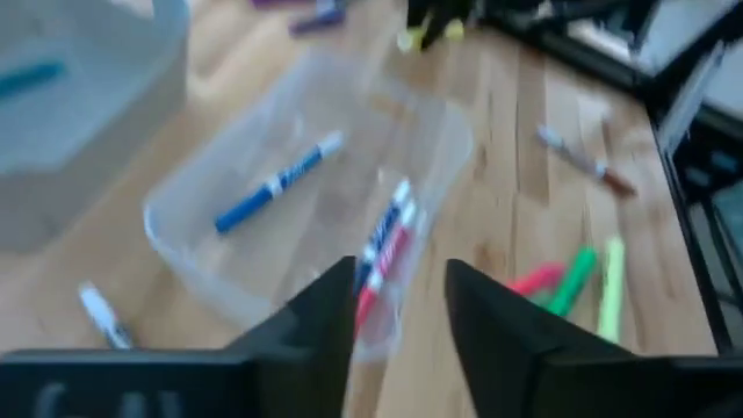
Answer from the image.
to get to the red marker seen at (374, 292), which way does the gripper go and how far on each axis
11 millimetres to the left; 88 millimetres down; 135 millimetres forward.
